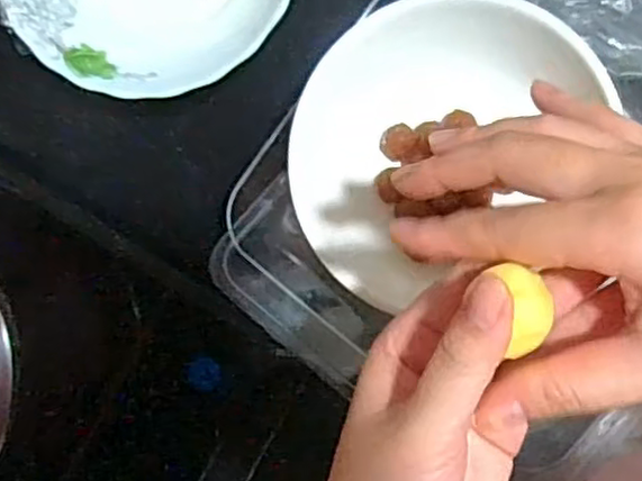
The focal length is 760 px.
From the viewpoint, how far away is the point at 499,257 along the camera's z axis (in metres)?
0.240

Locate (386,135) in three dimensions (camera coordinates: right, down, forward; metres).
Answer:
(0.041, -0.062, 0.446)

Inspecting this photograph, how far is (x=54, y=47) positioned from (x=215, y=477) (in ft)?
1.025

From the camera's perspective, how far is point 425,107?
44.5cm

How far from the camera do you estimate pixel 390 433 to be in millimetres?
243

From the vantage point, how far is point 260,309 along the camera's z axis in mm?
454

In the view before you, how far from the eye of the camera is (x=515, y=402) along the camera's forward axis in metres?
0.235

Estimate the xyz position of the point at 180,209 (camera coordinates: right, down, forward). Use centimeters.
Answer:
(-10.4, -2.4, 60.5)

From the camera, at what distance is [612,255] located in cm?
21.1

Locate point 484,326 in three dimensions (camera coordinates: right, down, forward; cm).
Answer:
(5.0, 2.6, 22.3)

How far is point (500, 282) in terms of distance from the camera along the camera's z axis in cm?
22.1

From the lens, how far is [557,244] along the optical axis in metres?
0.222

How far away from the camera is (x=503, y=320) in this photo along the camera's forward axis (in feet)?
0.734
